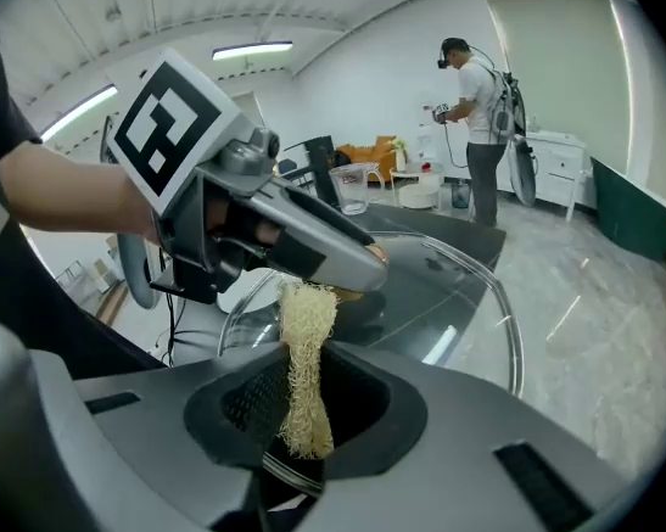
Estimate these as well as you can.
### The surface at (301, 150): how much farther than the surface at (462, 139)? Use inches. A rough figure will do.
78 in

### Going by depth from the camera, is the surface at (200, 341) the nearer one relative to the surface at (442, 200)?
yes

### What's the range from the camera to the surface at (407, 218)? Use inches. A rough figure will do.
13 in

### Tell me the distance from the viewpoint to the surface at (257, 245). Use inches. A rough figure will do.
4 in

